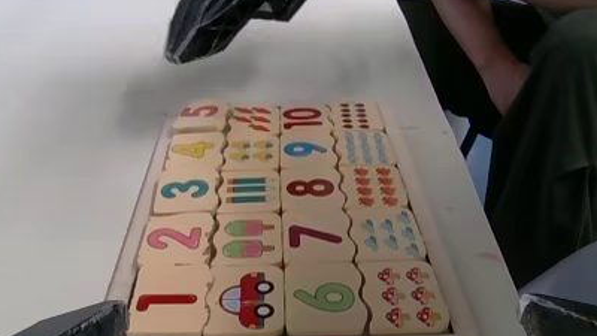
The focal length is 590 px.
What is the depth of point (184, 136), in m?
0.323
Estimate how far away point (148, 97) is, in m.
0.373
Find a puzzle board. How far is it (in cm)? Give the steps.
Location: (285, 245)
Edges: (127, 235), (436, 229)
Size in the image = sqrt((436 - 127)**2 + (235 - 229)**2) = 309 px
Real size ~ 13.4 cm
Distance = focal length * real size / size in the image = 590 * 13.4 / 309 = 25.6 cm
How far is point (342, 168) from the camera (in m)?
0.290
